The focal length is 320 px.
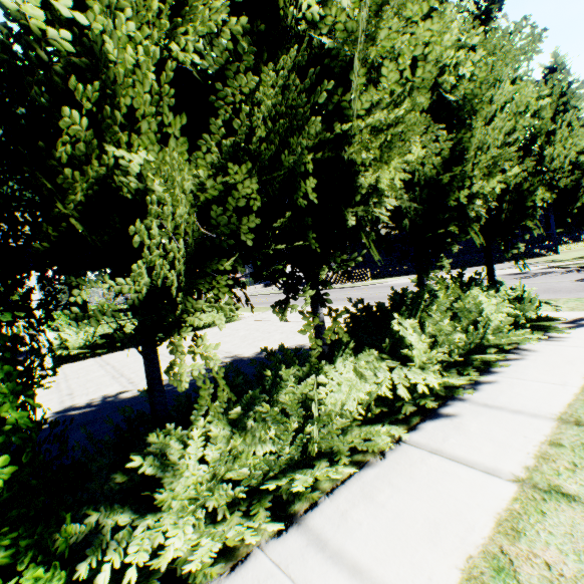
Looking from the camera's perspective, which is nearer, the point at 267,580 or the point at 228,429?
the point at 267,580

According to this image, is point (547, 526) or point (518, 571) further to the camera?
point (547, 526)

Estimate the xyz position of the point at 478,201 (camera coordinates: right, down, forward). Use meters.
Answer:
(3.01, -1.47, 5.09)

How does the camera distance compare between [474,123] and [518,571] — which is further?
[474,123]

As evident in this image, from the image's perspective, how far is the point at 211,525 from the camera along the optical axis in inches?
102

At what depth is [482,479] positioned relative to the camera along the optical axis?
9.04 feet

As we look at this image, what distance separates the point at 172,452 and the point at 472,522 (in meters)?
2.29

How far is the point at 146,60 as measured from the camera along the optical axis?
184cm

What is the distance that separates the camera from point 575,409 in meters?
3.51

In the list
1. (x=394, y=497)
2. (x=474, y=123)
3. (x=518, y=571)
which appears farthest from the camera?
(x=474, y=123)

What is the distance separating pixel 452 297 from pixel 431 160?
8.58ft

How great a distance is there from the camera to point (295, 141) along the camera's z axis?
2.20 m

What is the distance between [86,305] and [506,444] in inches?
1382

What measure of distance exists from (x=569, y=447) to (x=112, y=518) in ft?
12.6

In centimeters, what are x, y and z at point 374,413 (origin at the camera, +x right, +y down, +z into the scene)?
(103, 150, 400)

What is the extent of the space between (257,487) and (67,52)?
362 centimetres

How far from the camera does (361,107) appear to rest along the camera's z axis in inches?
113

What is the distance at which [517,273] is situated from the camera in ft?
57.5

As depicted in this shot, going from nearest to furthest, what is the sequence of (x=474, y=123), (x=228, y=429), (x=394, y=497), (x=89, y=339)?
(x=394, y=497) < (x=228, y=429) < (x=474, y=123) < (x=89, y=339)

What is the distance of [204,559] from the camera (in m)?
2.17

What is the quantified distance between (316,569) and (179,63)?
161 inches

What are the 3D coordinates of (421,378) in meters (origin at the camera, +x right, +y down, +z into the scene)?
(1.76, 1.17, 4.34)

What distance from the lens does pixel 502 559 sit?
205 cm
